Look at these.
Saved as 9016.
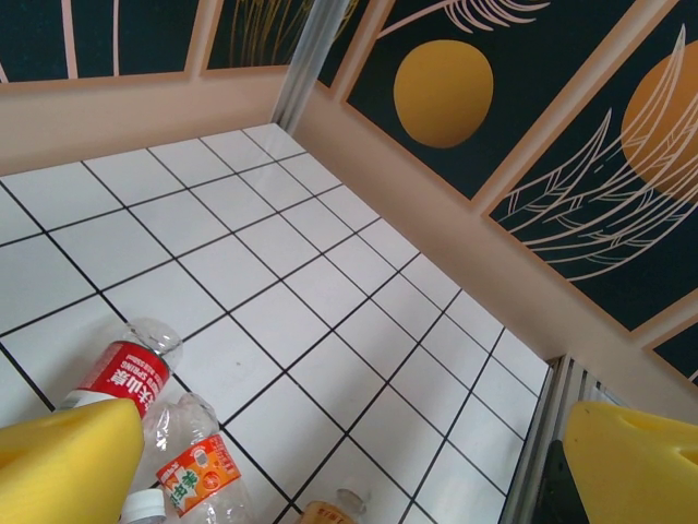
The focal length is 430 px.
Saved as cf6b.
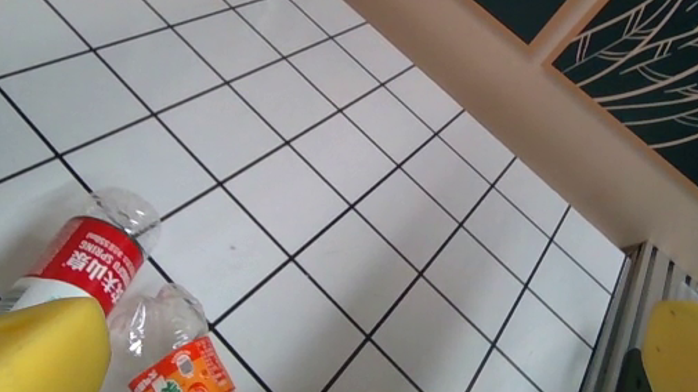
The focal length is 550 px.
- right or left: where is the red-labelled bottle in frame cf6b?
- Left
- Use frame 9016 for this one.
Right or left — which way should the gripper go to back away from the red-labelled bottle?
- Right
